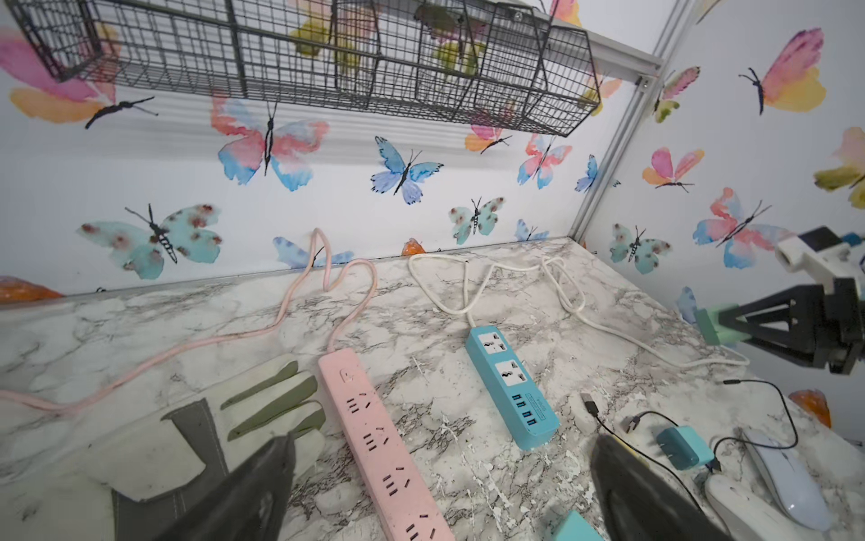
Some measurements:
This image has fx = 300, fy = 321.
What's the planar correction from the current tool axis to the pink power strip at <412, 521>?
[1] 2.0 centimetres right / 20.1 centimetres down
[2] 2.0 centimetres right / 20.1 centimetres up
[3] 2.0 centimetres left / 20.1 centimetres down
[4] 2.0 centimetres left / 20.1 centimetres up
3
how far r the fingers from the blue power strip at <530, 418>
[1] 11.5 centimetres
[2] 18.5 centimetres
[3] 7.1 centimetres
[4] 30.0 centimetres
4
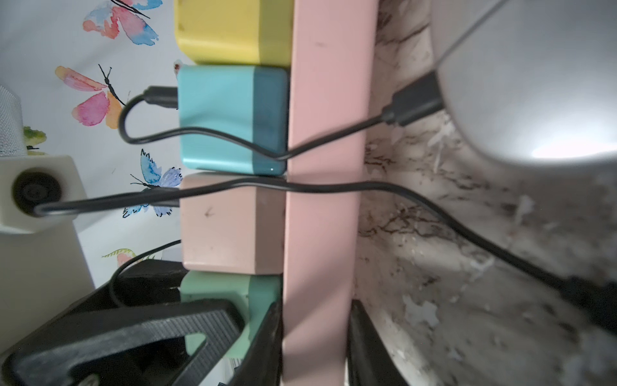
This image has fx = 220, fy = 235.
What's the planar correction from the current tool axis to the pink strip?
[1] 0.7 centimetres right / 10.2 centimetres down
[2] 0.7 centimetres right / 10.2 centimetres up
2
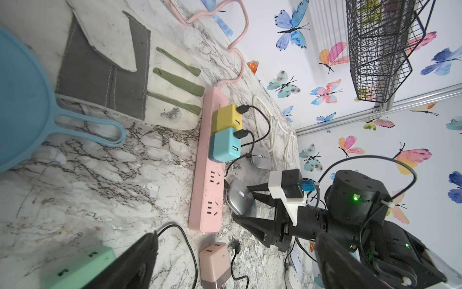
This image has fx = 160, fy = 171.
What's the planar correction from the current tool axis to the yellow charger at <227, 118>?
0.9 centimetres left / 1.2 centimetres up.
